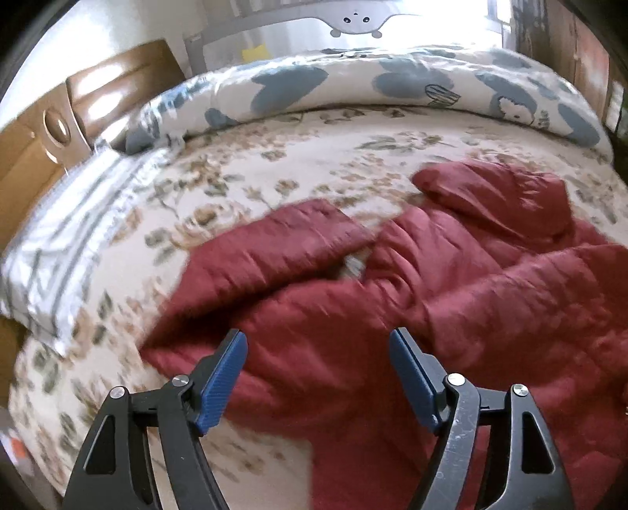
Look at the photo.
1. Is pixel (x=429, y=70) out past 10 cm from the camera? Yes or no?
Yes
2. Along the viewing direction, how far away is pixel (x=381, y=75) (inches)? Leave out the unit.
14.8
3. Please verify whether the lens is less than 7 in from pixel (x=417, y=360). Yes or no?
Yes
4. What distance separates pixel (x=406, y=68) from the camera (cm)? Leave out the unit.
36.0
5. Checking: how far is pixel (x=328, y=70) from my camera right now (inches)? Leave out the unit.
15.3
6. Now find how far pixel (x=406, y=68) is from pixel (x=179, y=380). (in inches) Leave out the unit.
22.5
